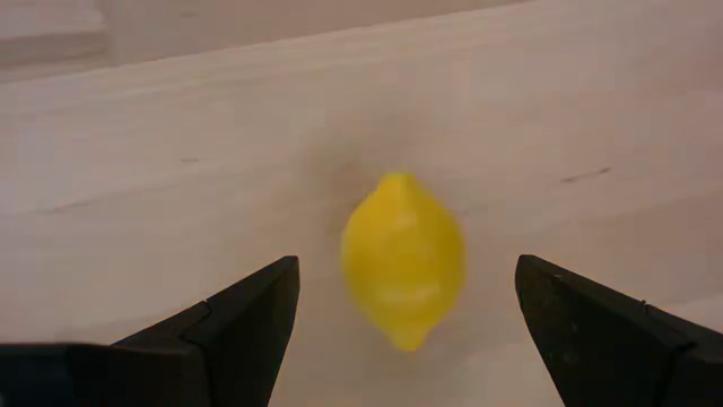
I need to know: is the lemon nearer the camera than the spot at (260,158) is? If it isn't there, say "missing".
yes
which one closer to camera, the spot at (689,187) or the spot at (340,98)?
the spot at (340,98)
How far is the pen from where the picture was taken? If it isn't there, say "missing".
missing
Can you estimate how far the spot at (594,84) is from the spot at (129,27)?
18.7 cm
